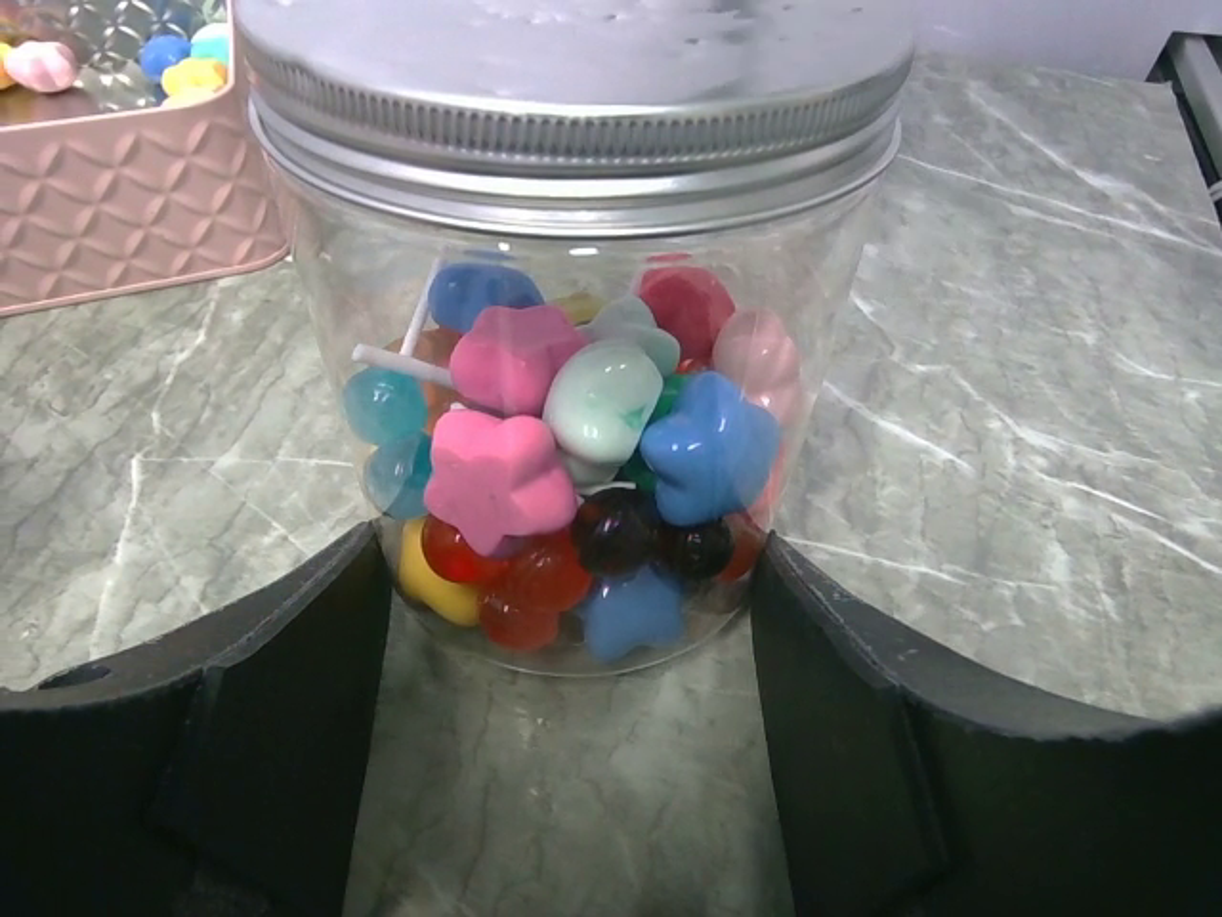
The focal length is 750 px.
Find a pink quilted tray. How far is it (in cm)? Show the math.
Position in the image: (146, 199)
Opposite edges: (100, 114), (147, 289)
Size in pixels = √((147 − 100)² + (289 − 114)²) = 181 px
Physical size ≈ 5.0 cm
Distance = focal length × physical size ÷ size in pixels = 750 × 5.0 ÷ 181 = 20.7 cm
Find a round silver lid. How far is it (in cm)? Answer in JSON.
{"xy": [558, 119], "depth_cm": 6.5}
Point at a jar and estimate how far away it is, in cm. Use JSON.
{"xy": [579, 237], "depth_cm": 7.4}
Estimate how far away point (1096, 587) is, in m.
0.156
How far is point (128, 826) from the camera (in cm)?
6.5
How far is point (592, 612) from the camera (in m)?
0.122
